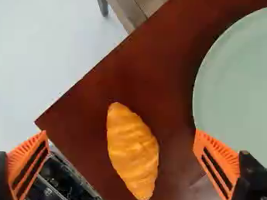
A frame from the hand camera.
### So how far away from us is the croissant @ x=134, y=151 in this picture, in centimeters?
23.8

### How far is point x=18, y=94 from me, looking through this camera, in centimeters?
96.8

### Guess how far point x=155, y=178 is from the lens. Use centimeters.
28.8

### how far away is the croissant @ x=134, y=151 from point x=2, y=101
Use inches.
40.8

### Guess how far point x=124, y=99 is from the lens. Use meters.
0.276

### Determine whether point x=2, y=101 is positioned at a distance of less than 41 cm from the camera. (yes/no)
No.

